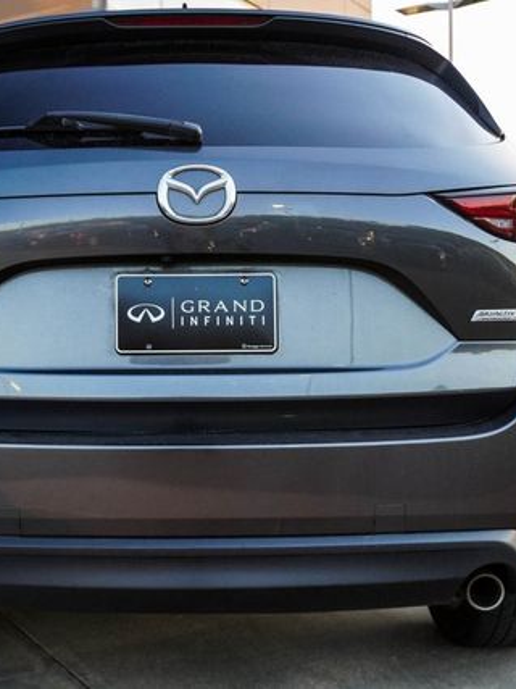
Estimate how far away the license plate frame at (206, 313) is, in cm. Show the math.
Opposite edges: (116, 314), (278, 312)
Physical size ≈ 30.9 cm
Size in the image = √((278 − 116)² + (314 − 312)²) = 162 px
Focal length ≈ 1030 px
Depth = focal length × physical size / size in the image = 1030 × 30.9 / 162 = 196.5 cm
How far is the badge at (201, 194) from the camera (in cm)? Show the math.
Opposite edges: (155, 194), (237, 194)
Physical size ≈ 15.4 cm
Size in the image = 237 − 155 = 82 px
Depth = focal length × physical size / size in the image = 1030 × 15.4 / 82 = 193.4 cm
